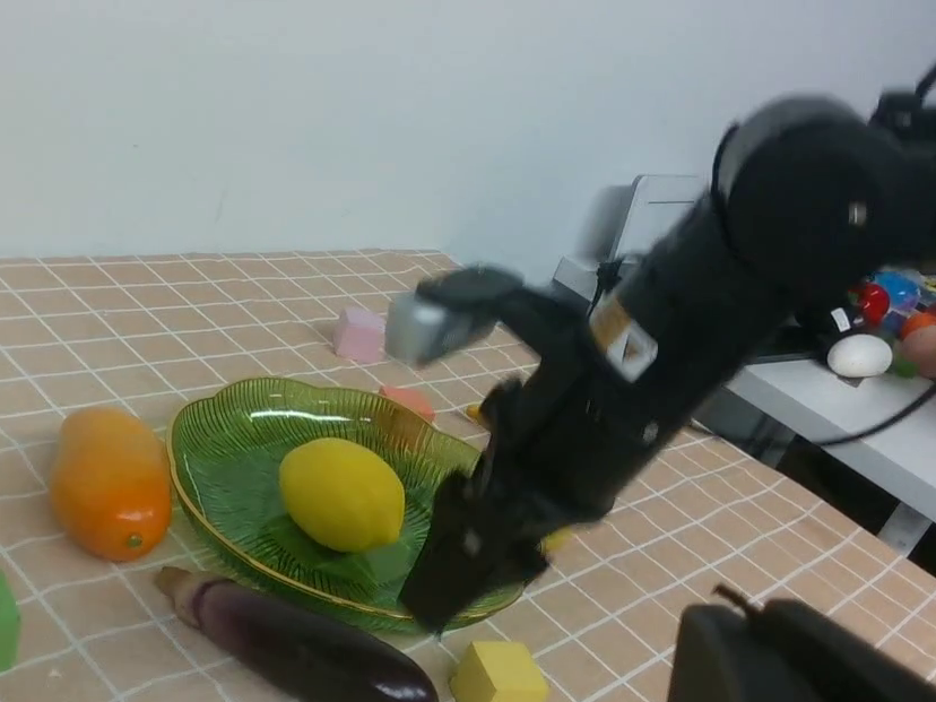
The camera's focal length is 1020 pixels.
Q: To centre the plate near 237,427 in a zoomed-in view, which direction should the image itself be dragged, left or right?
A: Right
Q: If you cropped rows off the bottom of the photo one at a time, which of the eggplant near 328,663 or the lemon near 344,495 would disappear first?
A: The eggplant
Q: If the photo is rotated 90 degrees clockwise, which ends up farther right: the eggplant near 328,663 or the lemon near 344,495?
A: The lemon
